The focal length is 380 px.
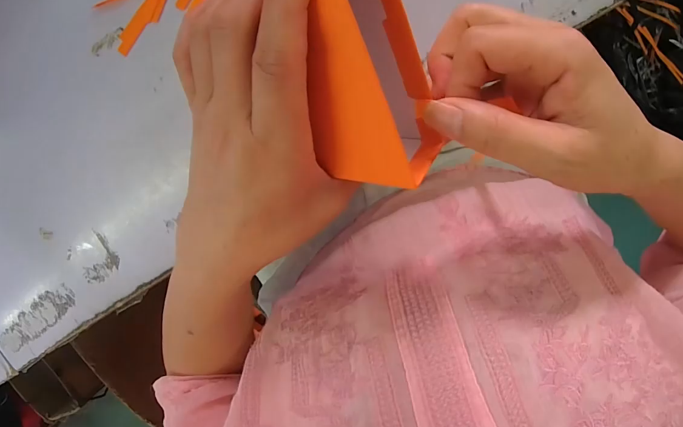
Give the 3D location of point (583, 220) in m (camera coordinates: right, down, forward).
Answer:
(0.177, 0.009, 0.233)

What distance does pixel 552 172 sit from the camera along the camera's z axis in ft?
0.438

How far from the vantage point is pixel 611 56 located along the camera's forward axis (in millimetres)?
466

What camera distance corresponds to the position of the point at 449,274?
0.234 meters

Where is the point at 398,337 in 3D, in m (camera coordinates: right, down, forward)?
(0.033, 0.073, 0.209)

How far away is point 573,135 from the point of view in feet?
0.414

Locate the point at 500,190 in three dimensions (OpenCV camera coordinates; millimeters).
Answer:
(125, -17, 276)

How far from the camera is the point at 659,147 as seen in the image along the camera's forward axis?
0.131 metres

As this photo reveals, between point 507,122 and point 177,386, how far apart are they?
11.77 inches

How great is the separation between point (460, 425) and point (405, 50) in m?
0.182

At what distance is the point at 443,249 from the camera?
0.260m

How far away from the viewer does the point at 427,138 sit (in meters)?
0.178

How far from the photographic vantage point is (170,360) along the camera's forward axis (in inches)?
10.93

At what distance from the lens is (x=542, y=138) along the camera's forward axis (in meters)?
0.131
